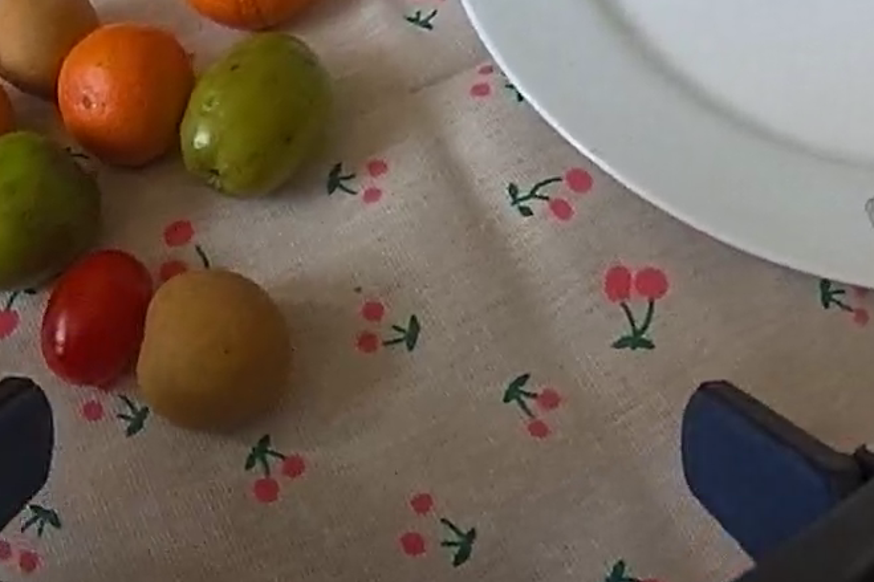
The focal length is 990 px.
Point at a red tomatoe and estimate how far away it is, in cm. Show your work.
Location: (94, 316)
Edges: (78, 385), (110, 250)
Span in the image = √((110 − 78)² + (385 − 250)²) = 139 px
True span ≈ 2.6 cm
Depth = focal length × true span / span in the image = 990 × 2.6 / 139 = 18.5 cm
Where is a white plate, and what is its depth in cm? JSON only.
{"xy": [820, 7], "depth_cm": 21.1}
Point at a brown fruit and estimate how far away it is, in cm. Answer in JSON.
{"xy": [212, 348], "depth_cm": 16.2}
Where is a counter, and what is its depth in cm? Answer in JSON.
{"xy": [647, 459], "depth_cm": 16.6}
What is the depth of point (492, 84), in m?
0.212
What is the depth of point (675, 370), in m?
0.173
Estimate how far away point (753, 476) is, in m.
0.110
